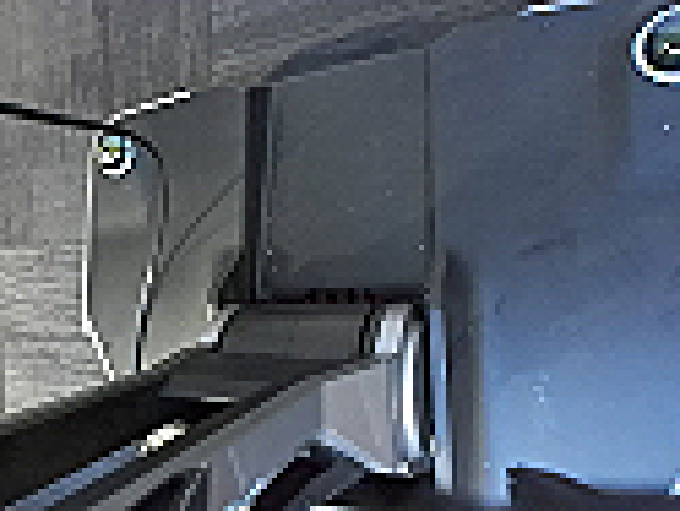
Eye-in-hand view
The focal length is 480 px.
From the camera, how far is the spot at pixel (677, 67)? Round it.
=> 0.36 metres
From where the camera stands, is the spot at pixel (595, 475) or the spot at pixel (258, 35) closer?
=> the spot at pixel (595, 475)
What's the z-distance of the spot at pixel (552, 57) from the camera? Round it.
=> 0.40 metres
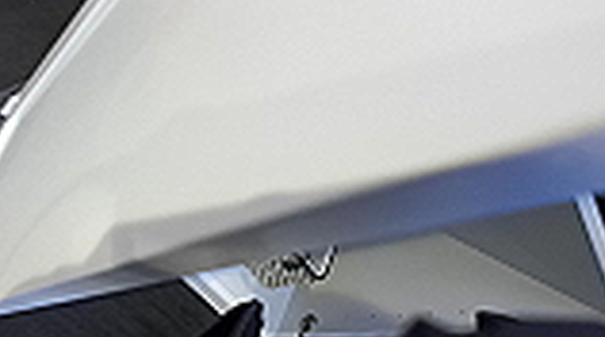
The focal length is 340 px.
From the camera, how far is the spot at pixel (488, 247)? Round it.
=> 0.73 metres
From where the camera stands, is the spot at pixel (580, 262) or the spot at pixel (28, 1) closer?
=> the spot at pixel (580, 262)
What's the z-distance of the spot at pixel (40, 36) from the camera? Round it.
=> 0.73 metres
